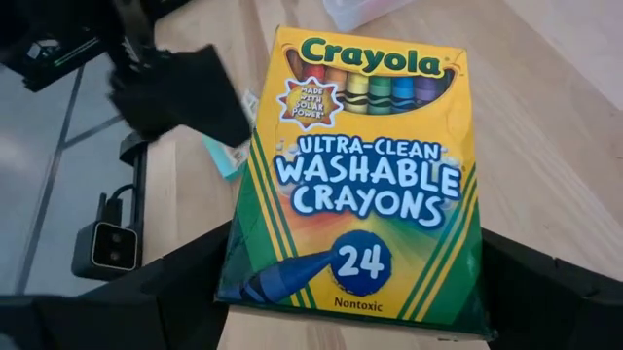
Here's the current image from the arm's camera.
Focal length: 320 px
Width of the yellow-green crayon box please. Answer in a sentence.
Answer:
My estimate is 67 mm.
